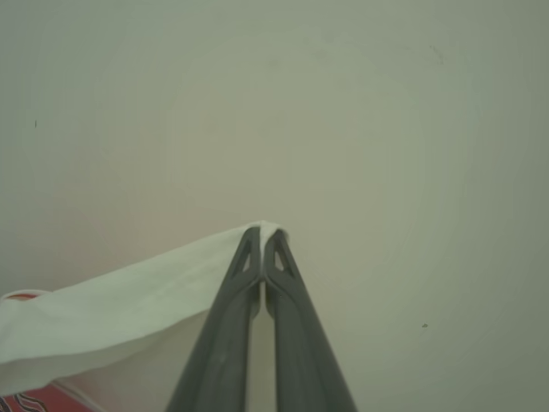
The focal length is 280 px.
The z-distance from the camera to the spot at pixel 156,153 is 14 in.
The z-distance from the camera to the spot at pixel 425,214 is 10 in.
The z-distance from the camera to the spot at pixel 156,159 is 14 in.
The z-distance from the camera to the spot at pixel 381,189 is 10 in.
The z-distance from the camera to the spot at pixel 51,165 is 15 in.
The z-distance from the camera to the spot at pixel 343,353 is 14 in.
